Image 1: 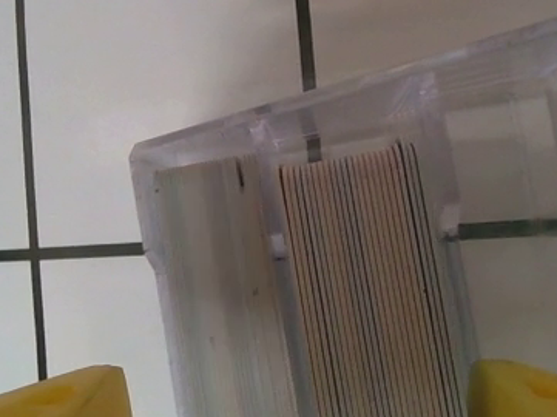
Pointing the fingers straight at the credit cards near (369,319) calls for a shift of 1.1 centimetres to the right and 1.1 centimetres up.
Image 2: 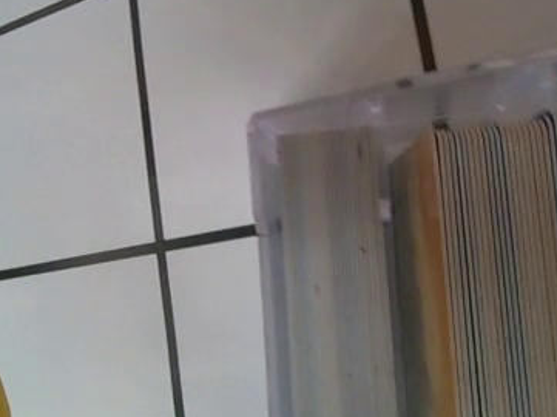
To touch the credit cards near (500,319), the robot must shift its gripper 3.6 centimetres to the right, 0.2 centimetres up and 1.5 centimetres forward.
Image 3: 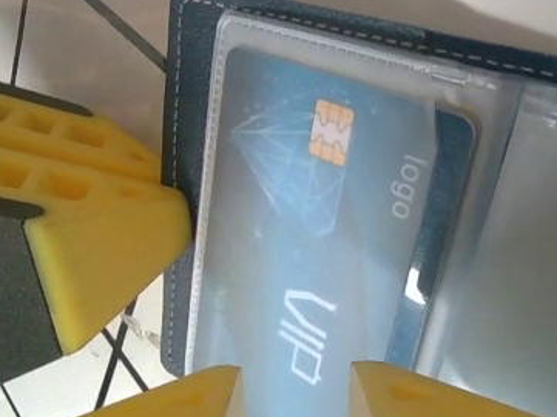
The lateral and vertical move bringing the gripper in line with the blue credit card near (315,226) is 0.4 centimetres to the right and 1.0 centimetres up.
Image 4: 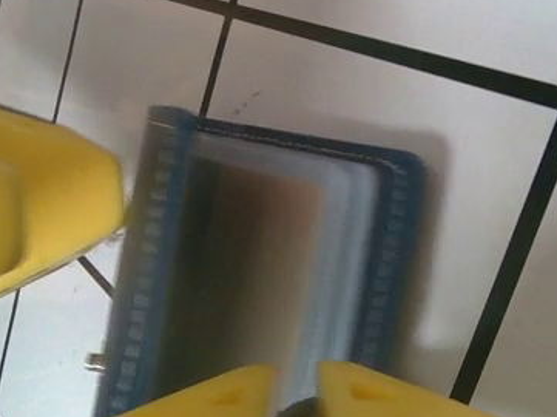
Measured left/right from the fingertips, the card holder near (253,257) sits 0.9 centimetres to the left.
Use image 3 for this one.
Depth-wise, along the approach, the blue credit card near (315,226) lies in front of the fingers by 3.3 centimetres.
